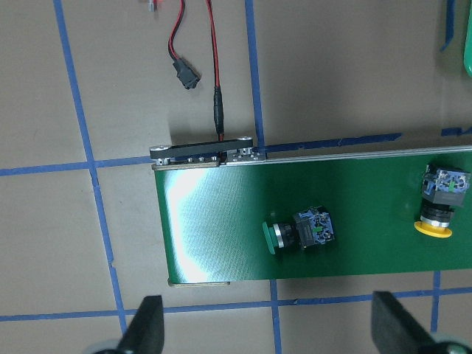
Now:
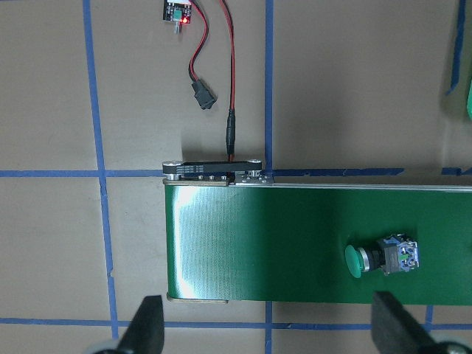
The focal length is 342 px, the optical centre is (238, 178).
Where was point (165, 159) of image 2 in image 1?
[153, 144]
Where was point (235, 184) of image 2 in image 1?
[226, 164]
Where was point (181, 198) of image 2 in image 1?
[172, 182]
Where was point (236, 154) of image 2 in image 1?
[226, 133]
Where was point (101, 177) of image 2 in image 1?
[91, 168]
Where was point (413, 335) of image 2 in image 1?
on the gripper
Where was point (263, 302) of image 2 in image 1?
[267, 281]
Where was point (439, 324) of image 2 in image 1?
[448, 289]
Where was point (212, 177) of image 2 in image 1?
[201, 158]
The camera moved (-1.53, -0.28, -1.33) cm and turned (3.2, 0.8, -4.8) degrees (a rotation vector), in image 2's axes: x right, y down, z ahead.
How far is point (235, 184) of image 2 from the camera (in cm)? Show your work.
Same point in image 1: (226, 164)
Lens distortion: small
Corrected for the turn = (226, 164) rotated by (-3.2, -0.8, 4.8) degrees = (222, 182)
Parallax in x = 222 - 235 = -13 px
Pixels from centre = 222 - 238 = -16 px
Depth = (focal length * move right - pixels from centre * move ahead) / parallax = (342 * (-1.53) - (-16) * (-1.33)) / (-13) = (-523.26 - 21.28) / (-13) = -544.54 / (-13) = 41.9 cm
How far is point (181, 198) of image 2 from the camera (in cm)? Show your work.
Same point in image 1: (172, 182)
Lens distortion: small
Corrected for the turn = (172, 182) rotated by (-3.2, -0.8, 4.8) degrees = (166, 195)
Parallax in x = 166 - 181 = -15 px
Pixels from centre = 166 - 238 = -72 px
Depth = (focal length * move right - pixels from centre * move ahead) / parallax = (342 * (-1.53) - (-72) * (-1.33)) / (-15) = (-523.26 - 95.76) / (-15) = -619.02 / (-15) = 41.3 cm
